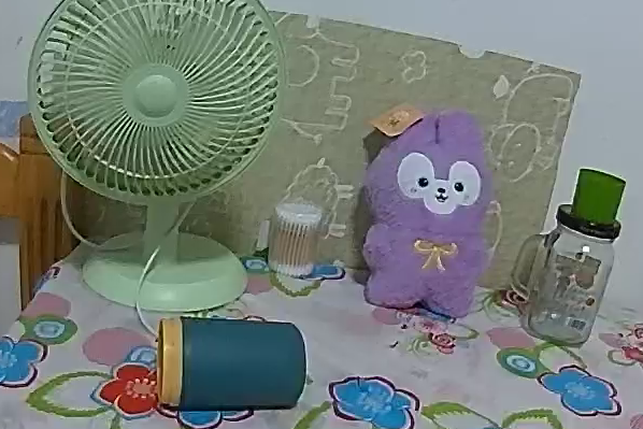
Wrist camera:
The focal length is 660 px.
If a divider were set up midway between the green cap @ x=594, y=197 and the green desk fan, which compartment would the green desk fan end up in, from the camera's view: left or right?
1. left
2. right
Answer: 1
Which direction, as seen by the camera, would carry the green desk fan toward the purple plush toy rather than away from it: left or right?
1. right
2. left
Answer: 1
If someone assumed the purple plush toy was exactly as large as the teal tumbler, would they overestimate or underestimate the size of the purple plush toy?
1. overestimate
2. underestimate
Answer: 2
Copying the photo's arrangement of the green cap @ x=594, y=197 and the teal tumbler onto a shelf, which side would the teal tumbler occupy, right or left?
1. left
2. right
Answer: 1
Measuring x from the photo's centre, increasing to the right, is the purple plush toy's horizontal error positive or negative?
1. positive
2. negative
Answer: 1
